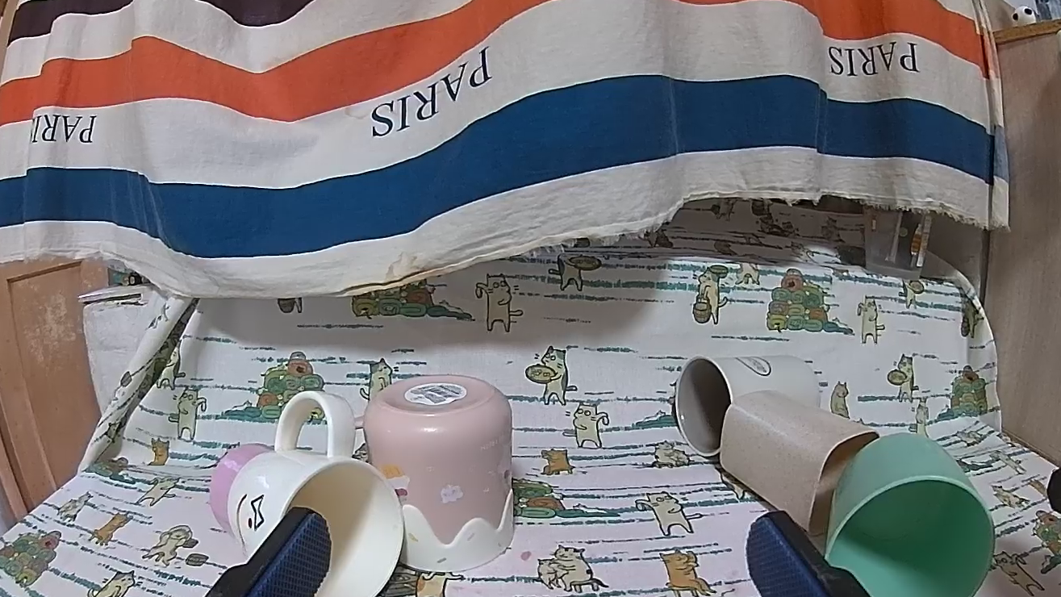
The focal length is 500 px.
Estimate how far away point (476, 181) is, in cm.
32.8
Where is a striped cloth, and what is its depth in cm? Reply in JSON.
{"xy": [324, 60], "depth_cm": 35.5}
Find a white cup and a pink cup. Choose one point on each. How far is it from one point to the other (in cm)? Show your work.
White cup: pixel (709, 385), depth ~ 41.6 cm
Pink cup: pixel (436, 436), depth ~ 23.8 cm
Offset in the image plane ~ 20.1 cm
Depth offset = 41.6 - 23.8 = 17.8 cm
Distance = sqrt(offset in the image plane**2 + depth offset**2) = sqrt(20.1**2 + 17.8**2) = 26.8 cm
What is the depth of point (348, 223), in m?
0.363
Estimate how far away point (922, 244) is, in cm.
41.8
